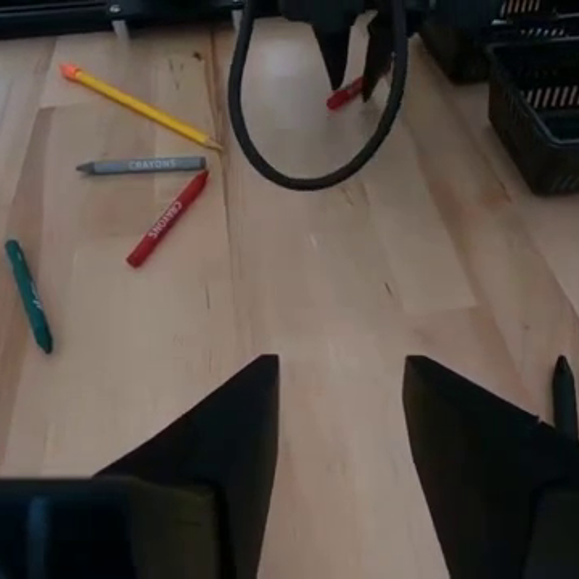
[request] Sweeping a sheet leftward across the whole view, which ends up covered last: the red crayon at (x=195, y=187) or the green pen at (x=20, y=267)?
[reply] The green pen.
[request] If this photo were flipped horizontally, which side would the yellow pencil at (x=73, y=73) be on, right or left?
[reply] Right.
[request] To guard the yellow pencil at (x=73, y=73) against a sideways collision with the red crayon at (x=195, y=187), on which side of the yellow pencil at (x=73, y=73) should a bumper go, left or right?
[reply] Right.
[request] With y measured downward from the top of the image, whose center has the lower y number, the green pen at (x=20, y=267) or the yellow pencil at (x=73, y=73)?
[reply] The yellow pencil.
[request] Sharing only one half of the picture, left or right, which half would mostly leave out the green pen at (x=20, y=267)?
[reply] Right.
